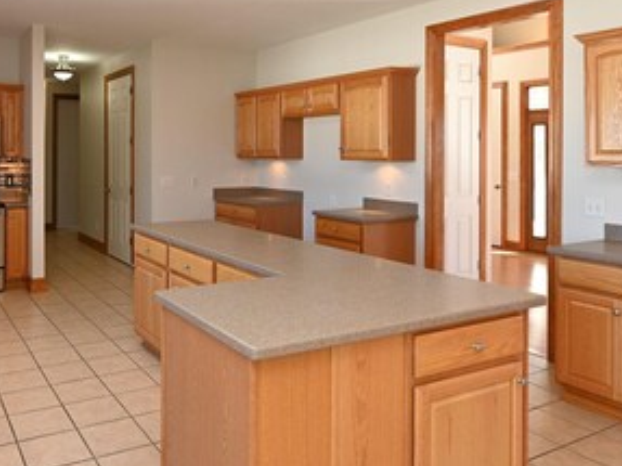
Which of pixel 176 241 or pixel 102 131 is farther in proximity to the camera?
pixel 102 131

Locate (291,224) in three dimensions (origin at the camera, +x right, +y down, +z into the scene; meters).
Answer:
(-0.26, -0.12, 6.26)

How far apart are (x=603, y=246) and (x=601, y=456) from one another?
3.94 ft

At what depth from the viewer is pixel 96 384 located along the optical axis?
133 inches

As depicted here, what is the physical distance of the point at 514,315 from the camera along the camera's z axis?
225 centimetres

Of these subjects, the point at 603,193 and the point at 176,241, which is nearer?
the point at 176,241

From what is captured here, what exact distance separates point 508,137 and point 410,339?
23.5 ft

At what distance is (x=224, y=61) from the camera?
6.53 meters

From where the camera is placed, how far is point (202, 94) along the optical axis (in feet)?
20.9

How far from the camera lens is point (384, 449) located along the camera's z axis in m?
1.94

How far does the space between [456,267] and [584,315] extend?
2000 mm

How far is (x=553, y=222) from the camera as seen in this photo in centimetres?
432

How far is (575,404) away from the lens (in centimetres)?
375

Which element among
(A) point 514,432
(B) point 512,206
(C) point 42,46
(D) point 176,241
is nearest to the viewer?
(A) point 514,432

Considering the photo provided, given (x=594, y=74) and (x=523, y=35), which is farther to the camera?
(x=523, y=35)

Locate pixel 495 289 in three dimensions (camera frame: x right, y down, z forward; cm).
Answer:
(63, 18, 236)

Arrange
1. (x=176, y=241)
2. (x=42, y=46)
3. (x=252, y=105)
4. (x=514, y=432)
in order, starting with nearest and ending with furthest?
(x=514, y=432), (x=176, y=241), (x=42, y=46), (x=252, y=105)

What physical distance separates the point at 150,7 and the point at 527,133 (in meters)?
5.78

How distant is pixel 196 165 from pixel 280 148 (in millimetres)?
1043

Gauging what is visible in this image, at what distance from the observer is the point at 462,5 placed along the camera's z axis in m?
4.62

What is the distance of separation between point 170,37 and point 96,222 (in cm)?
318

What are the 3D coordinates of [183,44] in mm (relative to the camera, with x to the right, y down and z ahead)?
(-1436, -2123, 6082)

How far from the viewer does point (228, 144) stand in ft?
22.0
